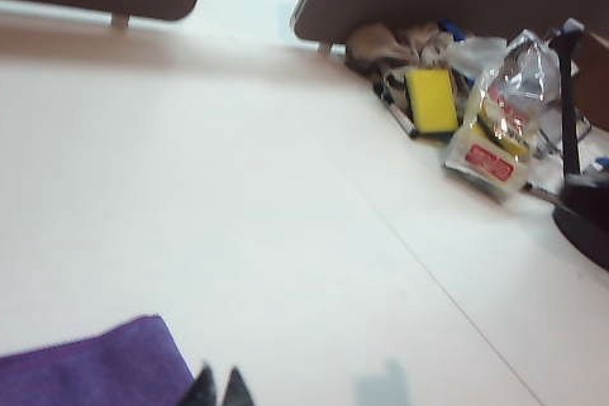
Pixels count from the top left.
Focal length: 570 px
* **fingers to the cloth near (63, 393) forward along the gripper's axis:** 0.187 m
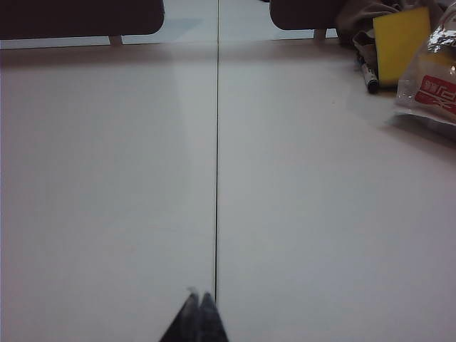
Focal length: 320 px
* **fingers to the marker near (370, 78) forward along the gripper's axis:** 0.400 m
